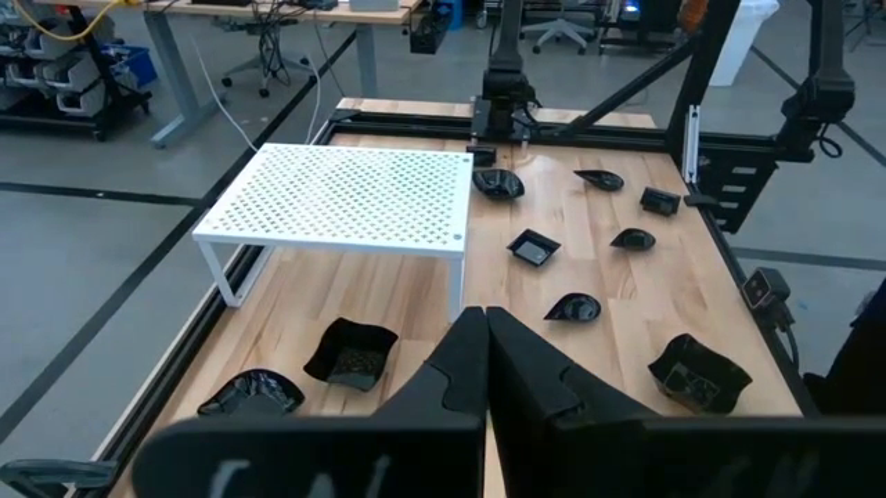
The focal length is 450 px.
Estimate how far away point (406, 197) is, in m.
0.584
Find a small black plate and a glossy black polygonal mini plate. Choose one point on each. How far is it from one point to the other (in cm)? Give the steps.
Small black plate: at (533, 248), depth ≈ 70.0 cm
Glossy black polygonal mini plate: at (259, 393), depth ≈ 48.6 cm
Offset in the image plane ≈ 37.5 cm
Depth offset = 70.0 − 48.6 = 21.4 cm
Straight-line distance = √(offset in the image plane² + depth offset²) = √(37.5² + 21.4²) = 43.2 cm
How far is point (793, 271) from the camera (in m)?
1.930
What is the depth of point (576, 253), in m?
0.708
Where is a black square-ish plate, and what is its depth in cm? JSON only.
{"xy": [699, 378], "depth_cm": 50.6}
